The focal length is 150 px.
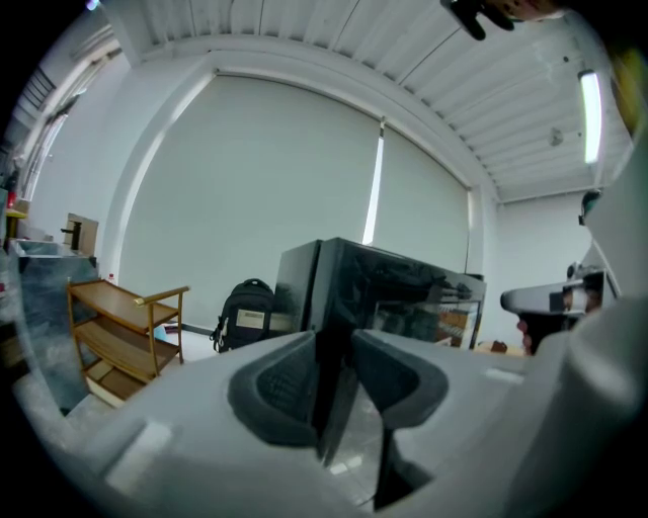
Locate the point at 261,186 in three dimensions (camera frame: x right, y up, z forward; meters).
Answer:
(-0.413, 0.443, 0.849)

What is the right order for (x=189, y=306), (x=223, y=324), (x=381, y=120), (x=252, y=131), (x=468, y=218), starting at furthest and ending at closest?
(x=468, y=218)
(x=381, y=120)
(x=252, y=131)
(x=189, y=306)
(x=223, y=324)

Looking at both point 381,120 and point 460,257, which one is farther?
point 460,257

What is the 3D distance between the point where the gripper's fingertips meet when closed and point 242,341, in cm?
73.9

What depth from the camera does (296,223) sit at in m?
0.934

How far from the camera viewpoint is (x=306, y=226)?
0.956m

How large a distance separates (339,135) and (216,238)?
1162mm

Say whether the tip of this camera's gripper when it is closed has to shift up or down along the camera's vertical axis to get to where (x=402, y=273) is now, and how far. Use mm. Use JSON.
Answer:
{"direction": "up", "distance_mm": 41}

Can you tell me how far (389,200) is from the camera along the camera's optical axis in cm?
115.7

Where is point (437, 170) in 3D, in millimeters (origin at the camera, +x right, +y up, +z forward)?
(1260, 1016, 1400)

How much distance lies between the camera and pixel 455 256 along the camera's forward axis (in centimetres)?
150.9

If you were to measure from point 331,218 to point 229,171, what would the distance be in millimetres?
727

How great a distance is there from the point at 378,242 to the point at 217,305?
1.179 metres

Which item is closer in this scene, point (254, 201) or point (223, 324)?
point (223, 324)

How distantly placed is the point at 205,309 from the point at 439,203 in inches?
88.71

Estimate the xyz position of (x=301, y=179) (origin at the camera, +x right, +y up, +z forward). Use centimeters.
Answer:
(-18.1, 51.8, 93.2)

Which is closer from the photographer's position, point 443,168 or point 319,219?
point 319,219

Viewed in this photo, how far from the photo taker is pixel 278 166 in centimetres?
87.7

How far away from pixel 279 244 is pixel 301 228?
16.8cm

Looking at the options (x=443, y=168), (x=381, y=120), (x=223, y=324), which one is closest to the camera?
(x=223, y=324)

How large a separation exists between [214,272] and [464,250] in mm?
2566

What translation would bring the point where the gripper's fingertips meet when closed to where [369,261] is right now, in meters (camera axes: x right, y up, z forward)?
(0.021, 0.051, -0.001)

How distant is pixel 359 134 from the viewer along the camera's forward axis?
107.3 centimetres

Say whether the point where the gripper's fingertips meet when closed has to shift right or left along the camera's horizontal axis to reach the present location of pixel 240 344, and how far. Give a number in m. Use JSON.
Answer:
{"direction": "left", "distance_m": 0.424}

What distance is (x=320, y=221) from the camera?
0.987 metres

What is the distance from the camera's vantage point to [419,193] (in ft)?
4.198

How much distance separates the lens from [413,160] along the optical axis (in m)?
1.263
